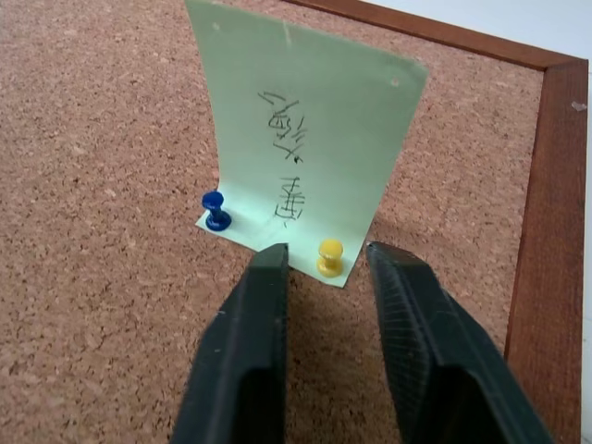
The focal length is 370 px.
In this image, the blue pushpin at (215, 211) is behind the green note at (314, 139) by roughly 2.0 cm.
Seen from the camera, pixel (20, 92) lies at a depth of 14.8 cm.
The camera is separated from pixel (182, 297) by 10.1 cm.
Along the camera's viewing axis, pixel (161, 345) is 9.4 cm out.
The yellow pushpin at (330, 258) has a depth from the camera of 9.9 cm.
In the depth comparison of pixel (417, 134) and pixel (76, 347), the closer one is pixel (76, 347).
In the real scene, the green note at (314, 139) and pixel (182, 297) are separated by 5.6 cm, point to point.
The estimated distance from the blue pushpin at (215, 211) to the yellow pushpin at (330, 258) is 3.7 cm.
